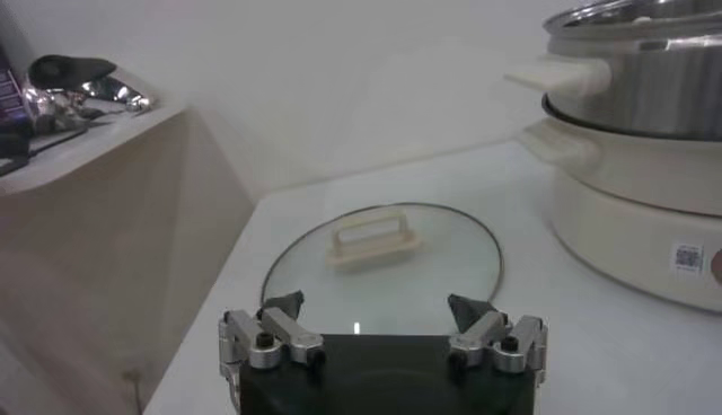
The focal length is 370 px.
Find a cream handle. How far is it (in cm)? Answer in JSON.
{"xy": [570, 77], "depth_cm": 26.6}
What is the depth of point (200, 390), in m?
0.348
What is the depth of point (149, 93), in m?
0.624
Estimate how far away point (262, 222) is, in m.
0.624
